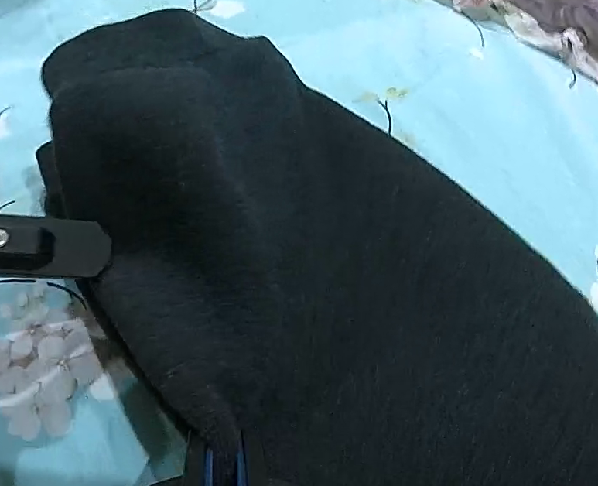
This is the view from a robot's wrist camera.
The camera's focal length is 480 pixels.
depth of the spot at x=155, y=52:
8.2 inches
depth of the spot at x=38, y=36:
11.3 inches
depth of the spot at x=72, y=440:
5.4 inches
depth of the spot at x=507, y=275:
6.3 inches
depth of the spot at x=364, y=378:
5.5 inches
